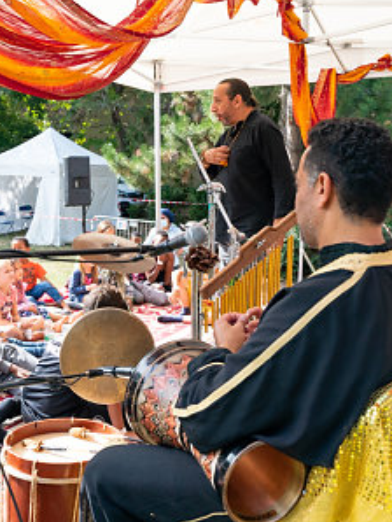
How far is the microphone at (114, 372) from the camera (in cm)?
242.8
